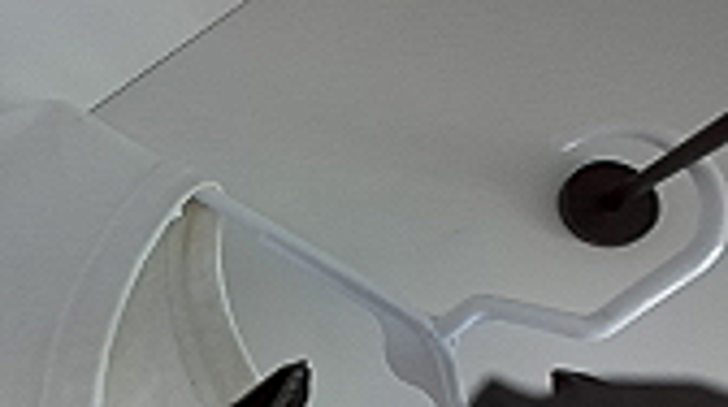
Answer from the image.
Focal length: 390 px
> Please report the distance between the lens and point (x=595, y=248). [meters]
0.26 meters.
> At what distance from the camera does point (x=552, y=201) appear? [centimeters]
27 centimeters.
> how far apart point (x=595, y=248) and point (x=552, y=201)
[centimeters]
4 centimeters.
